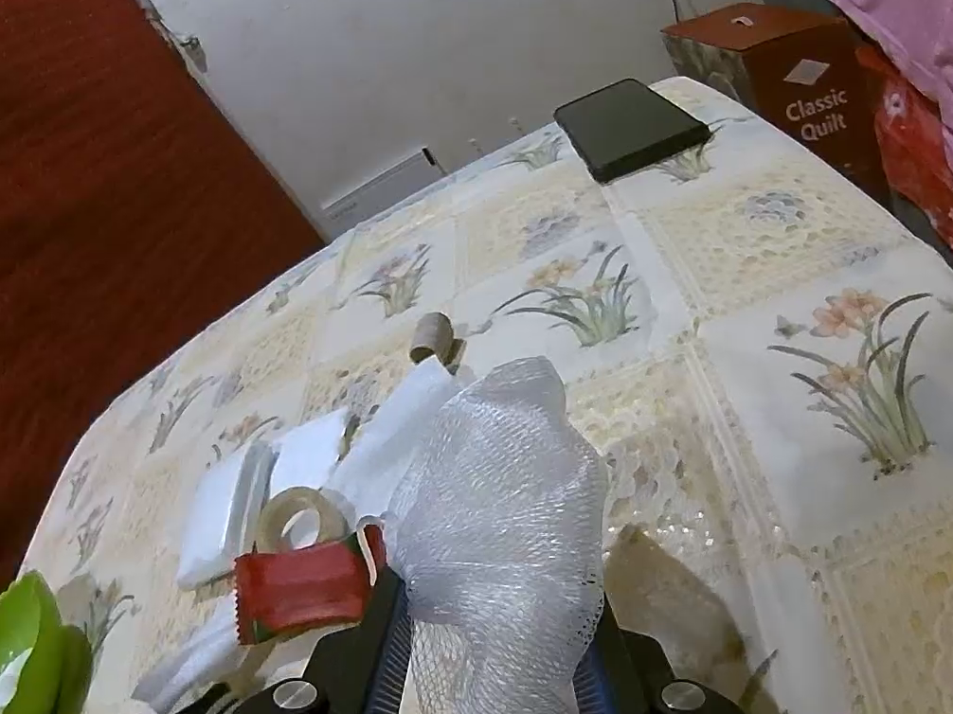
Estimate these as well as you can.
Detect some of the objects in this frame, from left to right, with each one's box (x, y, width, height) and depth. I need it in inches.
1. white folded packet: [175, 439, 100, 151]; 10.4 in
2. red snack packet: [234, 524, 152, 121]; 7.9 in
3. beige tape roll: [256, 487, 92, 66]; 9.1 in
4. white folded packet: [322, 356, 141, 171]; 9.3 in
5. beige tape roll: [409, 312, 46, 54]; 10.6 in
6. black tablet: [555, 79, 157, 105]; 13.4 in

